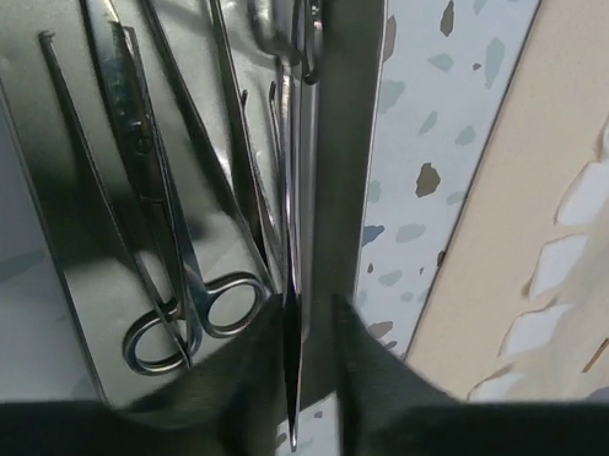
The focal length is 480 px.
the spot at pixel 383,75 depth (from camera) ... 6.6 inches
distance from camera to the spot at pixel 254,96 ... 5.6 inches
depth of the spot at pixel 349,405 ... 2.9 inches
the spot at pixel 344,309 camera depth ... 5.0 inches
3D distance between the spot at pixel 344,309 and the spot at pixel 383,75 ... 3.4 inches
